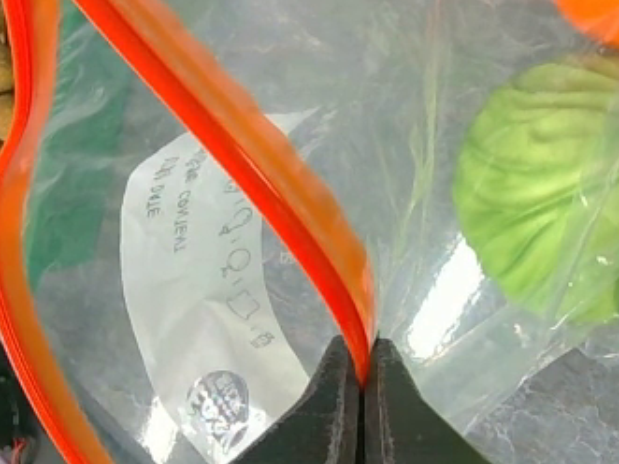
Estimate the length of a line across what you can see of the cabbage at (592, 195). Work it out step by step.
True size ≈ 9.0 cm
Edge pixels: (584, 323), (601, 56)
Size in pixels = sqrt((601 - 584)^2 + (323 - 56)^2) = 268 px
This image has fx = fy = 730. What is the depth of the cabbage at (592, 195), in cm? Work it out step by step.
Distance = focal length * true size / size in pixels = 730 * 9.0 / 268 = 24.5 cm
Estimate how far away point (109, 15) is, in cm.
11.9
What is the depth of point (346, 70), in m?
0.36
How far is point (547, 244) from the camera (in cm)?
24.6
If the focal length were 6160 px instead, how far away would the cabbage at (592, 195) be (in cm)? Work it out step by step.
Distance = focal length * true size / size in pixels = 6160 * 9.0 / 268 = 206.9 cm
